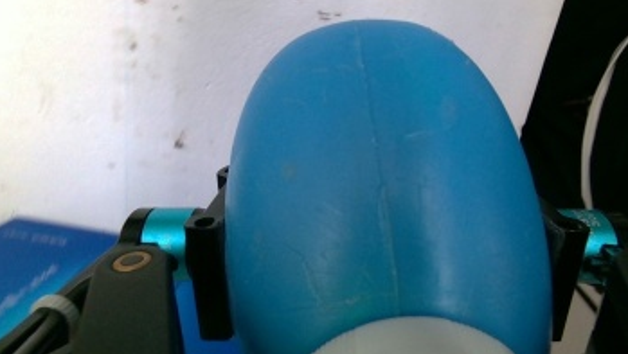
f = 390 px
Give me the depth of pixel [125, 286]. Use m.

0.069

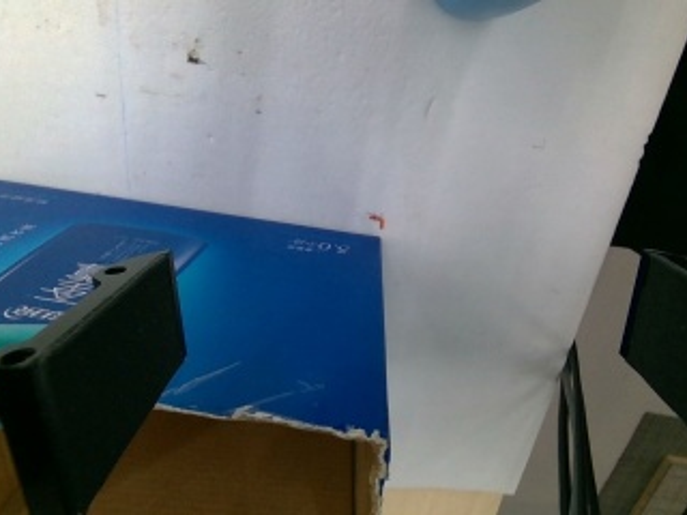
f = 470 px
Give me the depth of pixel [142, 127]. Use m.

0.268

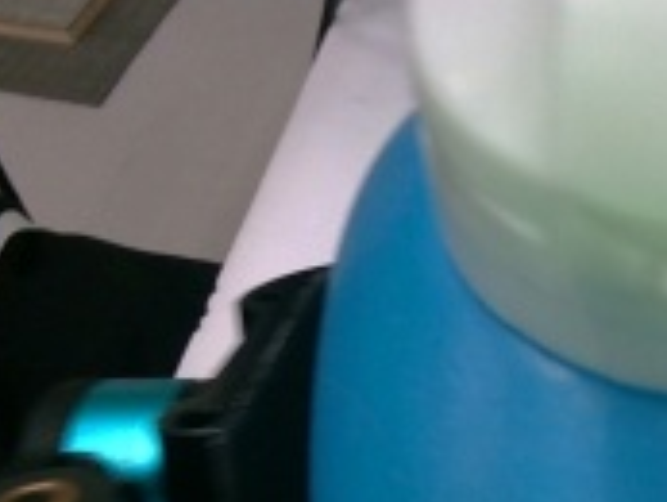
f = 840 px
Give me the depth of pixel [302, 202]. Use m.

0.292

